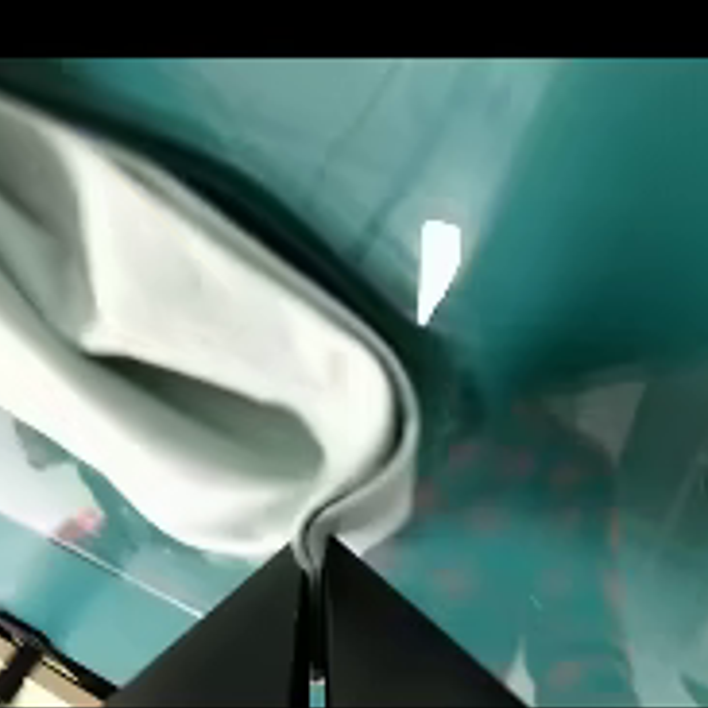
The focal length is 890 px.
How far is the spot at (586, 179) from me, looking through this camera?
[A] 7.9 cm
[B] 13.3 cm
[B]
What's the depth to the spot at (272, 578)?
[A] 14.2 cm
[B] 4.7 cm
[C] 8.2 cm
[A]
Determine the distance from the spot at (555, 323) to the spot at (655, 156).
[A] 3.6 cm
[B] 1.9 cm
[A]
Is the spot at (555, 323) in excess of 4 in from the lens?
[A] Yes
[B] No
[A]
